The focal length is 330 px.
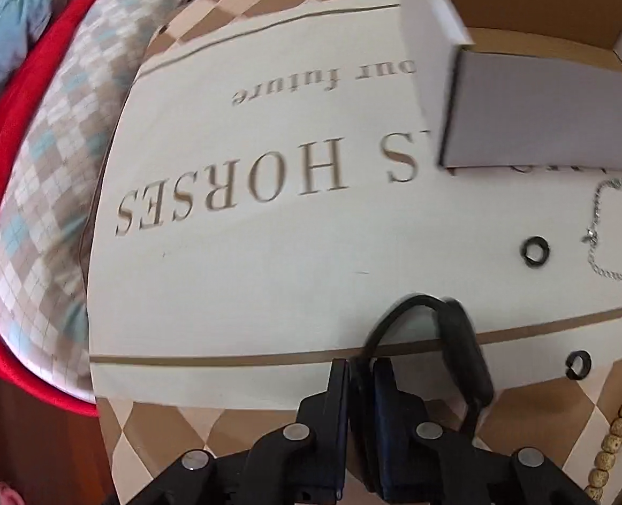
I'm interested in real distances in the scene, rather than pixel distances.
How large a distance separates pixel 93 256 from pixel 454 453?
0.724 feet

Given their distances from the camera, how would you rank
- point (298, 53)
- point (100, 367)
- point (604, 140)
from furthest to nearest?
point (298, 53)
point (100, 367)
point (604, 140)

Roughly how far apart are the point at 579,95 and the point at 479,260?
3.20 inches

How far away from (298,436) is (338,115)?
14.9 cm

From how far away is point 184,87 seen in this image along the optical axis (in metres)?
0.205

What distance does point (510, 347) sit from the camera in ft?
0.366

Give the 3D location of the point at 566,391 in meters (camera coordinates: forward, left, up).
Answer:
(0.098, -0.107, -0.058)

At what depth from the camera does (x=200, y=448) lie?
13.2cm

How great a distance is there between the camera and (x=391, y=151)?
0.149 m

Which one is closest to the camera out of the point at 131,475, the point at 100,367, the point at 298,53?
the point at 131,475

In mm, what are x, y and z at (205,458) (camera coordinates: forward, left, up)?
(67, 28, -49)

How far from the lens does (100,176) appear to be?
27.3cm

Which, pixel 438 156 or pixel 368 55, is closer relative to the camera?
pixel 438 156

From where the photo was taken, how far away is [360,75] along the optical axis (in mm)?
168

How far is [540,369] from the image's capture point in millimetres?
105

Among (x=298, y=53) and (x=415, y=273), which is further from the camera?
(x=298, y=53)

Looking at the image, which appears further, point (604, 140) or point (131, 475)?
point (131, 475)

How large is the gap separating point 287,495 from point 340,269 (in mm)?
95

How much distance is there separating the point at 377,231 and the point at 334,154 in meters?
0.046

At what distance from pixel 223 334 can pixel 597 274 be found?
17.6cm

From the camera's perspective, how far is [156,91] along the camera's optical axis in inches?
8.44

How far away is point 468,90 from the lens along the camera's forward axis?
0.295ft

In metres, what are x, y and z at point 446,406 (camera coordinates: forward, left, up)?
(0.112, -0.053, -0.061)
